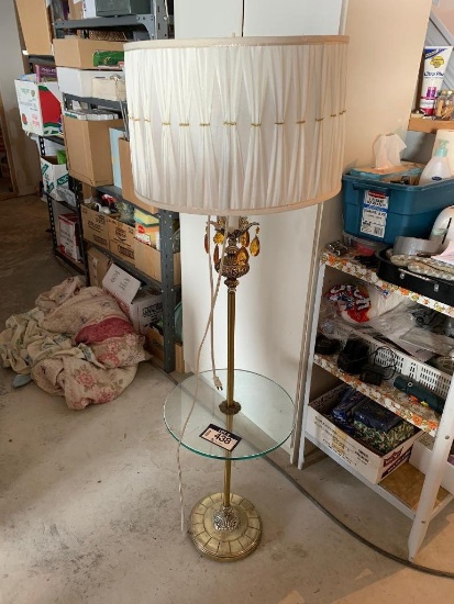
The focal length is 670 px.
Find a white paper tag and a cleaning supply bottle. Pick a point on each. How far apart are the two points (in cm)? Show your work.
White paper tag: at (374, 213), depth ≈ 193.8 cm
Cleaning supply bottle: at (436, 166), depth ≈ 192.8 cm
Offset in the image plane ≈ 22.4 cm
Depth offset = 193.8 - 192.8 = 1.0 cm
Total distance = sqrt(offset in the image plane^2 + depth offset^2) = sqrt(22.4^2 + 1.0^2) = 22.4 cm
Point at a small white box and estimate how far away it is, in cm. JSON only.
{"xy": [351, 445], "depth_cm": 217.3}
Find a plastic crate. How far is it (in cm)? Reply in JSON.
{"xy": [401, 361], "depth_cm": 204.9}
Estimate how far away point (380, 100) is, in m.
1.985
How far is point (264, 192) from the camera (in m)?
1.440
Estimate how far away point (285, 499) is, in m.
2.306
